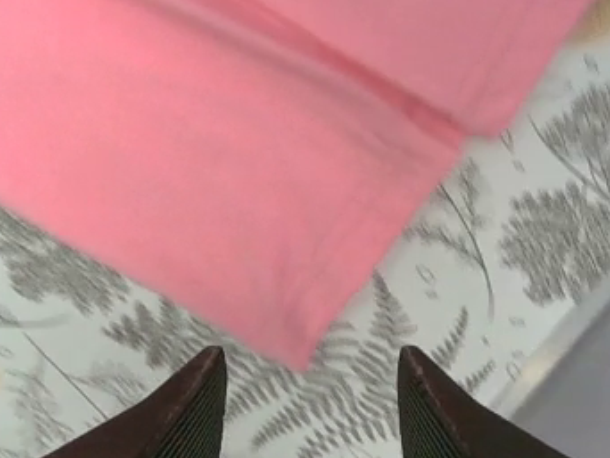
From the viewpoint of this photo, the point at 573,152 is 25.4 centimetres away.
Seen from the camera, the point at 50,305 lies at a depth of 27.9 centimetres.
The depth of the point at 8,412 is 29.7 centimetres.
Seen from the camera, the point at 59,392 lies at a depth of 29.3 centimetres.
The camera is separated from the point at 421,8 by 23.4 centimetres.
